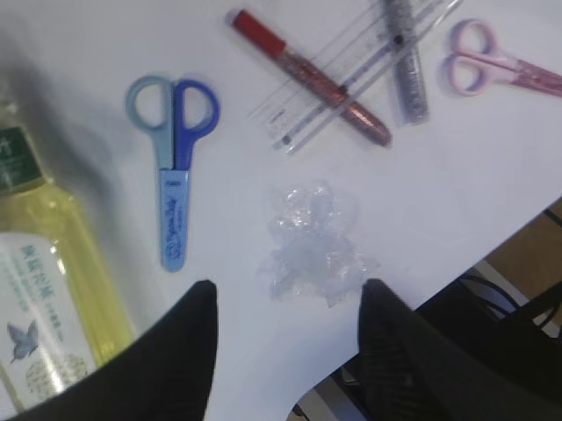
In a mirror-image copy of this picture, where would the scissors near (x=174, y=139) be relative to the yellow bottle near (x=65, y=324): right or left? left
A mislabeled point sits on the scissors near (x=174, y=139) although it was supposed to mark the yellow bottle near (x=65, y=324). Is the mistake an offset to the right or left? right
